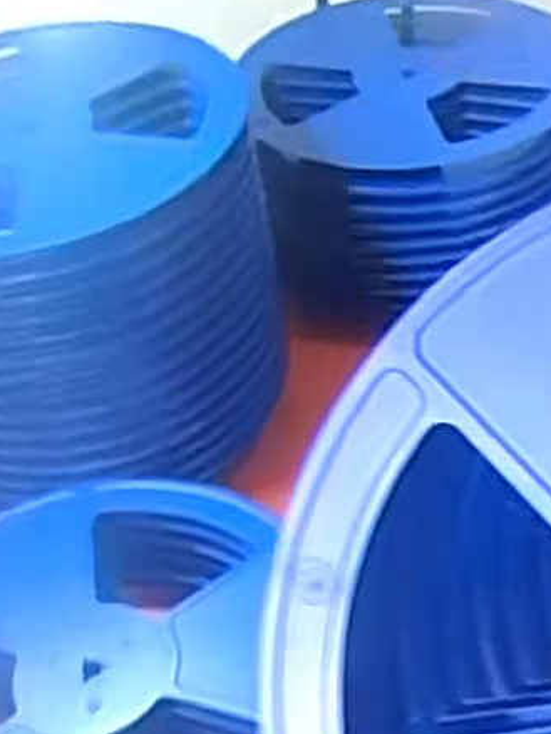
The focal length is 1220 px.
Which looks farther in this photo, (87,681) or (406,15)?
(406,15)

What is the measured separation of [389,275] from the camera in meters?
1.085

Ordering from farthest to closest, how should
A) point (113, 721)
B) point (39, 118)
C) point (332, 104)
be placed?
point (332, 104), point (39, 118), point (113, 721)

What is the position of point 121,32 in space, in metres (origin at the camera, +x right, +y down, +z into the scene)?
(-0.121, -0.262, 1.000)

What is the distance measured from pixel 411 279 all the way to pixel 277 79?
251mm

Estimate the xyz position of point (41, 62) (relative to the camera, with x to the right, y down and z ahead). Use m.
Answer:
(-0.180, -0.232, 0.972)

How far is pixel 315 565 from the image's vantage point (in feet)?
1.291

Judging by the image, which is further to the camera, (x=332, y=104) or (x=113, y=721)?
(x=332, y=104)

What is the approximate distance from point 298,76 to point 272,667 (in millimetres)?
864

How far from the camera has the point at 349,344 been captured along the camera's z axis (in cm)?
113.6

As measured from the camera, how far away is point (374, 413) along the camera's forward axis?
38.7 centimetres

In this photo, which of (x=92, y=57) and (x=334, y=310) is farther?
(x=334, y=310)

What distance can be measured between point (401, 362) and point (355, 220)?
26.68 inches

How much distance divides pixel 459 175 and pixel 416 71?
15.1cm

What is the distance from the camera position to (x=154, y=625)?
77.0 centimetres

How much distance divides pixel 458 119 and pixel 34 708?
642 mm

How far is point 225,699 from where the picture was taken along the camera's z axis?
719mm

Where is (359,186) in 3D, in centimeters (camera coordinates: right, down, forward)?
(7.0, -14.8, 102.5)

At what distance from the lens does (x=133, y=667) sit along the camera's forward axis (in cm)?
74.7

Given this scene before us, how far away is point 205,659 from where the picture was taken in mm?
745

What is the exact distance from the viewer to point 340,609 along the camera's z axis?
0.389 m

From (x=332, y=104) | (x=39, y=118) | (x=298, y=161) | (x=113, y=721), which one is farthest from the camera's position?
(x=332, y=104)

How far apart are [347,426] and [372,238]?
68.2 cm
